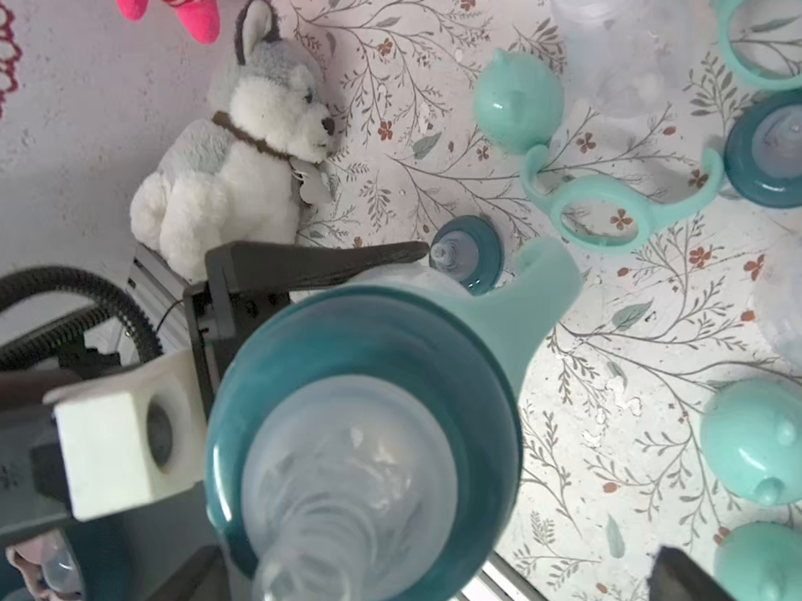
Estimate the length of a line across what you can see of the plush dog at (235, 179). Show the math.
Real size ~ 22.2 cm
Edges: (180, 275), (308, 55)
Size in pixels = sqrt((308 - 180)**2 + (275 - 55)**2) = 255 px
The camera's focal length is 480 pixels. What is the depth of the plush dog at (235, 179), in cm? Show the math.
Depth = focal length * real size / size in pixels = 480 * 22.2 / 255 = 41.8 cm
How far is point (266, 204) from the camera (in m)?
0.469
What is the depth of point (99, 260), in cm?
65.4
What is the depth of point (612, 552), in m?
0.357
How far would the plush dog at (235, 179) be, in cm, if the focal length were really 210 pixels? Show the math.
Depth = focal length * real size / size in pixels = 210 * 22.2 / 255 = 18.3 cm
